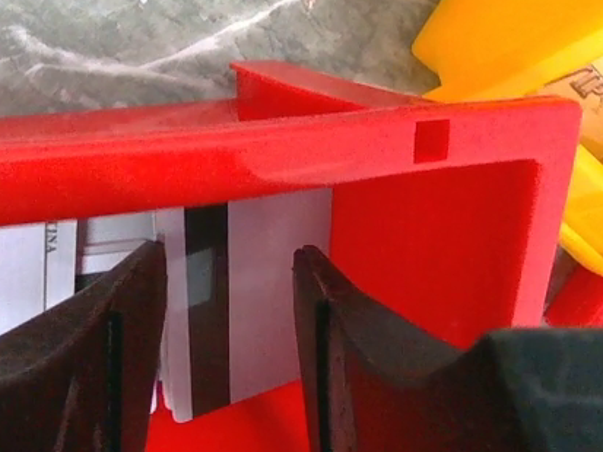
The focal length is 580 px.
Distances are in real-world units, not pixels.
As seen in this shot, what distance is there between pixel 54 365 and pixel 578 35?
0.381 feet

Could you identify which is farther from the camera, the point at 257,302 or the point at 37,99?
the point at 257,302

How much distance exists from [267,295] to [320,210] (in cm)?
3.0

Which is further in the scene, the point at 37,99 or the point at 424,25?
the point at 424,25

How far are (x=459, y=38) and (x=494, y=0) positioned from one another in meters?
0.013

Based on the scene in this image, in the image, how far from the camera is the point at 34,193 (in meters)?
0.067

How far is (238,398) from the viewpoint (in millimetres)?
185

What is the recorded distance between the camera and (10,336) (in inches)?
3.48

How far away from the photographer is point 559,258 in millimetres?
247

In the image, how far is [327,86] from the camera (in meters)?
0.118

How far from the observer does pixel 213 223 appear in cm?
16.0

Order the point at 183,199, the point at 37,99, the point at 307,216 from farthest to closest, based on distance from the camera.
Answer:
the point at 307,216
the point at 37,99
the point at 183,199

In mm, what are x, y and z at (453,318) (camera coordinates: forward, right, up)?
(134, 34, -21)

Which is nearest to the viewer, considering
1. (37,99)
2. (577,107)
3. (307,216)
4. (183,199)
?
(183,199)

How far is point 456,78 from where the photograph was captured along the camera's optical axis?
151 mm

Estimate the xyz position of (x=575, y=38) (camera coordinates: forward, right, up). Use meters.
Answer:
(0.121, 0.057, 0.039)

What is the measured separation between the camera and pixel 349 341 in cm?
8.3

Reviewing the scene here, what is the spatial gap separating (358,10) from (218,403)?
12.7 centimetres

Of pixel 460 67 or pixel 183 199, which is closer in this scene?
pixel 183 199

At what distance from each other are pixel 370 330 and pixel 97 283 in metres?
0.058

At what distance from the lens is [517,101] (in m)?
0.104

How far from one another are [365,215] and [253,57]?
0.175 feet

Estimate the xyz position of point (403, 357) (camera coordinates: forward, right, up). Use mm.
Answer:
(75, 13, -17)
